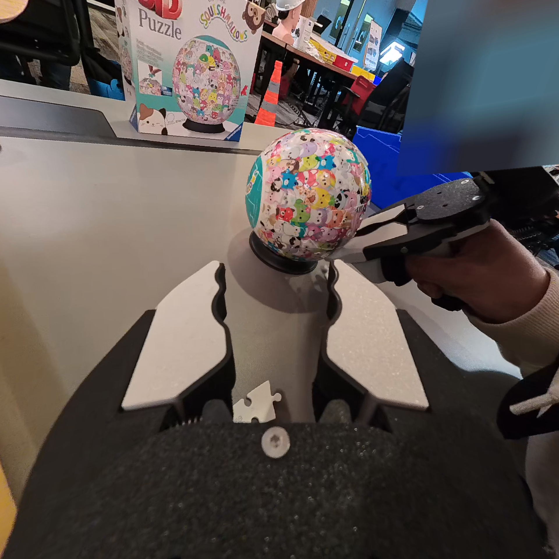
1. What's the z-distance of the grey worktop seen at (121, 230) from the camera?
approx. 23.1 cm
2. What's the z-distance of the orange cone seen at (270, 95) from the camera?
approx. 168.2 cm
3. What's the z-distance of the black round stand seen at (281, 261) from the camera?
approx. 26.6 cm
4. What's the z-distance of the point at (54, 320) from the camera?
approx. 16.0 cm
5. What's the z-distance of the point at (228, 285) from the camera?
approx. 23.0 cm
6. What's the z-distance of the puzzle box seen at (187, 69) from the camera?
approx. 35.1 cm
